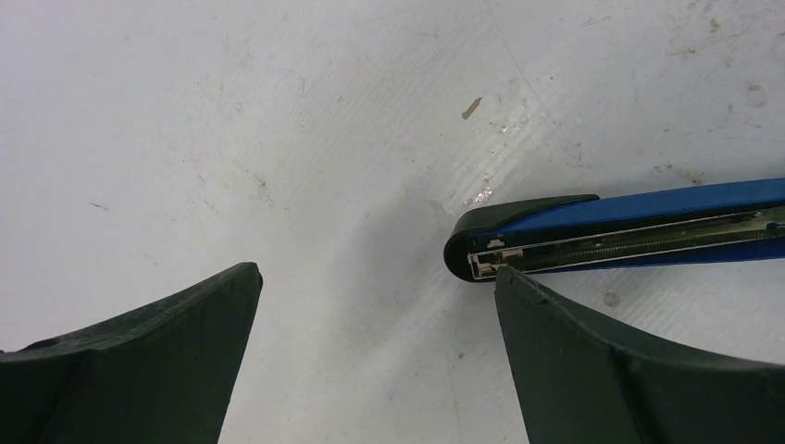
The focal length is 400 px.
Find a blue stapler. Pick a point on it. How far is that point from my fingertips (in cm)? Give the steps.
Where the fingertips would meet: pixel (376, 272), depth ≈ 14.9 cm
Blue stapler: pixel (707, 222), depth ≈ 14.6 cm
Forward = object depth - fingertip depth = 14.6 - 14.9 = -0.3 cm
Right of the fingertips ≈ 12.2 cm
Down from the fingertips ≈ -1.9 cm
Total distance = √(forward² + right² + down²) = √((-0.3)² + 12.2² + (-1.9)²) = 12.4 cm
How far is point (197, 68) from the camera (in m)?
0.240
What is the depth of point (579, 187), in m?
0.182
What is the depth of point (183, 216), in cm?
25.3
